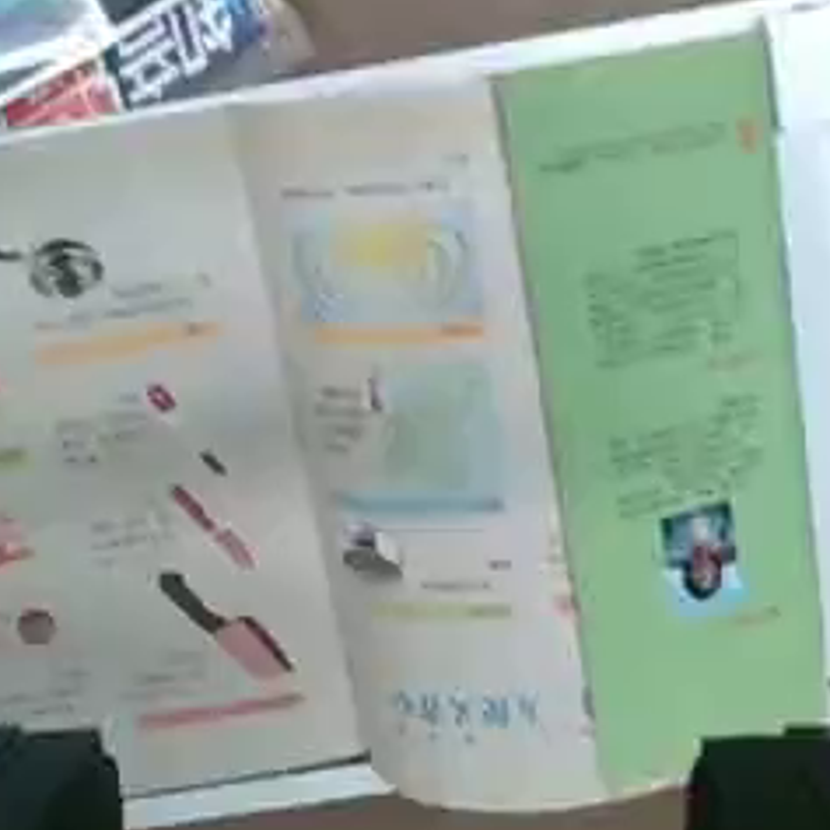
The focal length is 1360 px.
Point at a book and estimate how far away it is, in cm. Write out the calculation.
Pixel: (278, 429)
Opposite edges: (239, 103), (343, 757)
Size in the image = √((343 − 239)² + (757 − 103)²) = 662 px
Actual size ≈ 23.6 cm
Depth = focal length × actual size ÷ size in the image = 1360 × 23.6 ÷ 662 = 48.5 cm
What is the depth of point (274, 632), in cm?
47.7
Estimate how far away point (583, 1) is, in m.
0.544
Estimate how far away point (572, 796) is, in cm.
44.9
